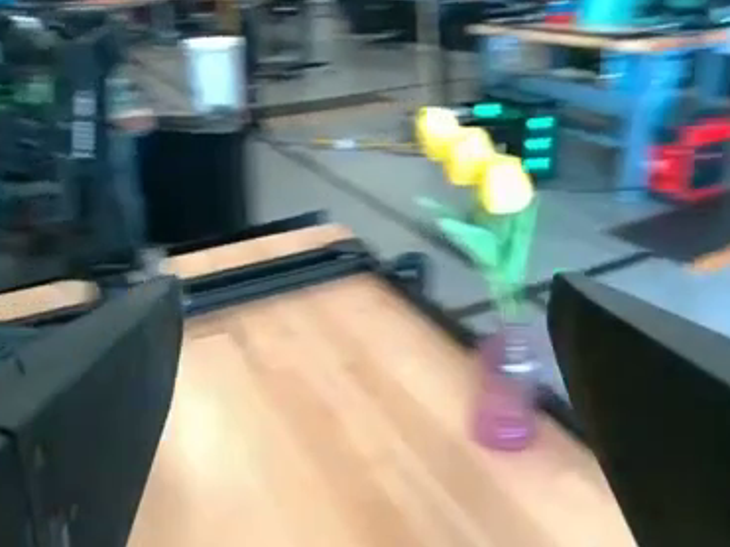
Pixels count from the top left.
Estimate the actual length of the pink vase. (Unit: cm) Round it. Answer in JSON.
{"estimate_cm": 12}
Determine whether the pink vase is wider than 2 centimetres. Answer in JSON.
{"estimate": true}
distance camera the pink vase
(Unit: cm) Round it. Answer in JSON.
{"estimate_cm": 61}
